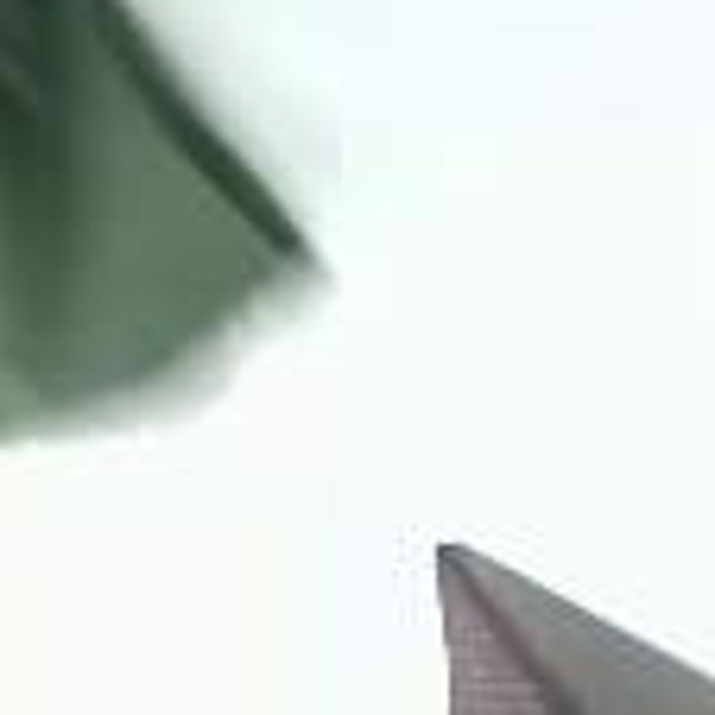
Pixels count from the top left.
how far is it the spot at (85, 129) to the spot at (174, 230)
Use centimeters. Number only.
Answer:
2.4
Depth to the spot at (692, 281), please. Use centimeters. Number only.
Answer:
22.4
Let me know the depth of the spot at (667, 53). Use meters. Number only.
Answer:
0.208
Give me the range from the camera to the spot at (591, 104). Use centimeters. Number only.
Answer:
21.6
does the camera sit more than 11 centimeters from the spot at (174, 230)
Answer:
Yes
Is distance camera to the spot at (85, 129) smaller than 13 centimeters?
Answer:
No
